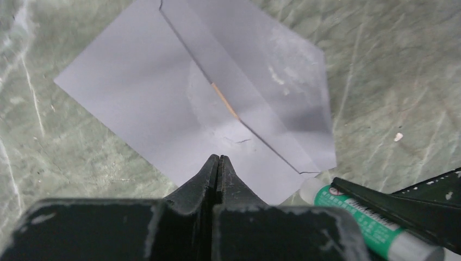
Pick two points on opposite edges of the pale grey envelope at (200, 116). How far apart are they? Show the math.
Real size ~ 22.0 cm
Edge pixels: (102, 32), (291, 194)
Size in pixels = sqrt((291 - 102)**2 + (194 - 32)**2) = 249 px
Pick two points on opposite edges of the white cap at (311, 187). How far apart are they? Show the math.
Real size ~ 1.7 cm
Edge pixels: (304, 200), (317, 179)
Size in pixels = sqrt((317 - 304)**2 + (200 - 179)**2) = 25 px
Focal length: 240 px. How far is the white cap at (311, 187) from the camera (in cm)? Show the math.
Depth = focal length * real size / size in pixels = 240 * 1.7 / 25 = 16.3 cm
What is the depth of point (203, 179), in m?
0.099
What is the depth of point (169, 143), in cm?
20.2
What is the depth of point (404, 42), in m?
0.214
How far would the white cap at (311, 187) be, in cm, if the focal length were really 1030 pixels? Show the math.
Depth = focal length * real size / size in pixels = 1030 * 1.7 / 25 = 70.0 cm
